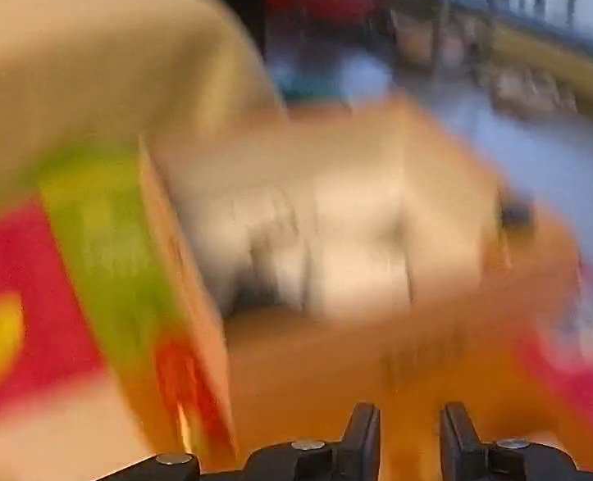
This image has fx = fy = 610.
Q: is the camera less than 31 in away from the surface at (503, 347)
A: yes
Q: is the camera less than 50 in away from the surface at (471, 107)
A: no
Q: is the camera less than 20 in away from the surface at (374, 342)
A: yes
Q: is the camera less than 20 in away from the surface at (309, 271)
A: yes
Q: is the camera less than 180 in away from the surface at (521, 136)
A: yes
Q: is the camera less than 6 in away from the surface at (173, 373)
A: no
